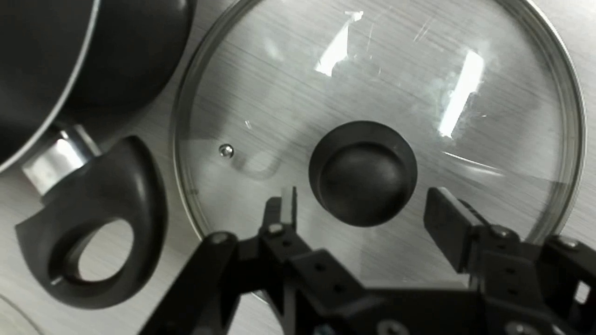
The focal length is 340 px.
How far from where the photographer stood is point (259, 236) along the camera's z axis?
4.76 inches

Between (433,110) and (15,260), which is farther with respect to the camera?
(15,260)

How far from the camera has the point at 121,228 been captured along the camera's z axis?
276mm

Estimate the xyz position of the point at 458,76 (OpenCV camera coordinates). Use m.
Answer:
(0.098, -0.056, 0.210)

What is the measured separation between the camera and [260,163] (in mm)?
244

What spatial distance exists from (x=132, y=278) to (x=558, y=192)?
0.250m

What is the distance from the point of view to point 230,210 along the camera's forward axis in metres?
0.257

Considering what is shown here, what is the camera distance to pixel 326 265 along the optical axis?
0.316 ft

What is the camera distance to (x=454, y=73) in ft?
0.688

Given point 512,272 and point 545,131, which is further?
point 545,131

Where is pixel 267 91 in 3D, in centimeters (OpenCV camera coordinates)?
(-2.1, -5.2, 23.0)

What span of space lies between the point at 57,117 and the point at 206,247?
0.094 metres

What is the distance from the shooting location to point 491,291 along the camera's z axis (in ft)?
0.284

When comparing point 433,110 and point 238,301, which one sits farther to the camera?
point 433,110

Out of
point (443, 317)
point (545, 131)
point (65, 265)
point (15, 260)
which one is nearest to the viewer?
point (443, 317)

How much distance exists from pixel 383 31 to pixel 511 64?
0.078 meters

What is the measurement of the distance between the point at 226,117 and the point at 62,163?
10.9 centimetres

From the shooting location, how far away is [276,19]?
0.217 meters

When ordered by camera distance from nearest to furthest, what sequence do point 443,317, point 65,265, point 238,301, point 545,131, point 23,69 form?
point 443,317 < point 238,301 < point 65,265 < point 545,131 < point 23,69

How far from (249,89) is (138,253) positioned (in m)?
0.130

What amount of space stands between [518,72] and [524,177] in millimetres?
67

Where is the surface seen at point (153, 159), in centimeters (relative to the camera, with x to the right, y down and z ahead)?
(-6.2, -0.3, 14.6)

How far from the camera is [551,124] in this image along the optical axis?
0.209 meters
